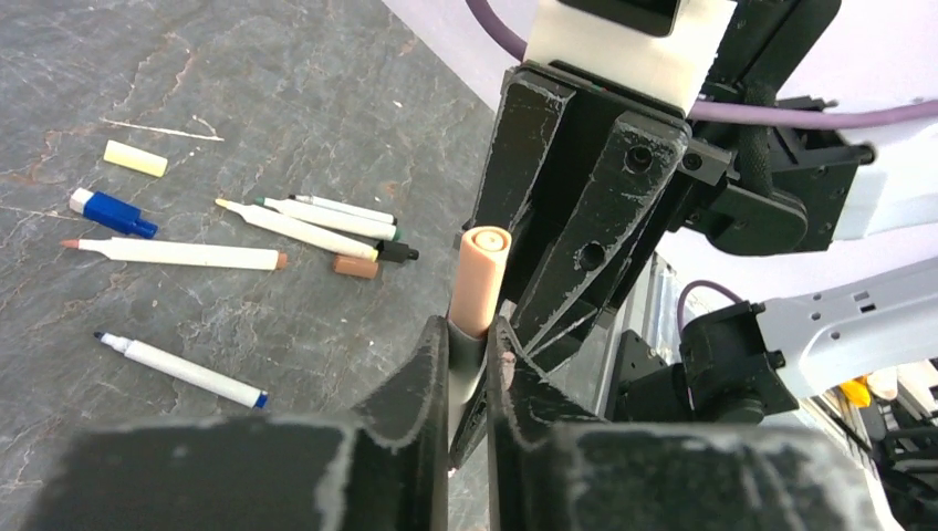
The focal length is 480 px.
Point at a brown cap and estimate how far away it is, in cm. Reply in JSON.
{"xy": [350, 266], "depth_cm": 34.1}
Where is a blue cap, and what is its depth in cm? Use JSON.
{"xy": [105, 209], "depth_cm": 25.5}
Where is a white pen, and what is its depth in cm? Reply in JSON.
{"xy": [138, 351], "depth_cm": 23.6}
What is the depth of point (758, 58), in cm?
19.9
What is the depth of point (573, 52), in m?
0.159
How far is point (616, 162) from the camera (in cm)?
14.3
